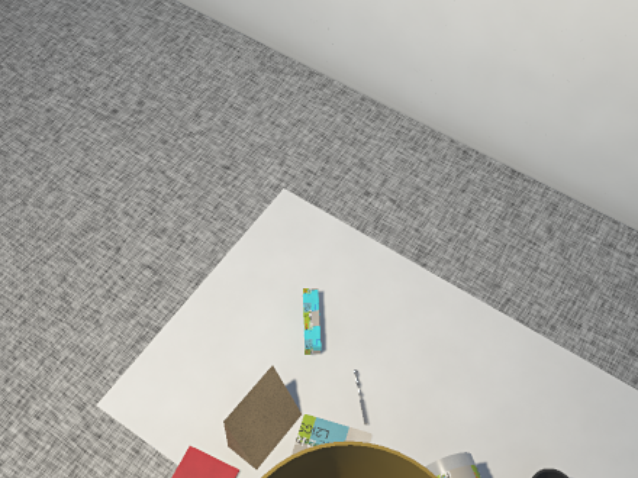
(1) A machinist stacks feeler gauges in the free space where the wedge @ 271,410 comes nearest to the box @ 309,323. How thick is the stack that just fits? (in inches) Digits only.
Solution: 2.5
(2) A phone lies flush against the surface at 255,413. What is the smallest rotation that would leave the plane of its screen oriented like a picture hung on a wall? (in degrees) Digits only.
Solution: 28
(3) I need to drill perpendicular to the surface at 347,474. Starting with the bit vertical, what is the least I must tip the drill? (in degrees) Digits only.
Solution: 87
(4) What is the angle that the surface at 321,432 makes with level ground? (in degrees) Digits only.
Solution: 0
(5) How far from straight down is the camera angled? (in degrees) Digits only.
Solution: 32
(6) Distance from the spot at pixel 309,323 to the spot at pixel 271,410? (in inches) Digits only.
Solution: 5.1
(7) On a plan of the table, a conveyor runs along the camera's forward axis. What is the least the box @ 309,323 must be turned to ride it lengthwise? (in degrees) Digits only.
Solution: 5
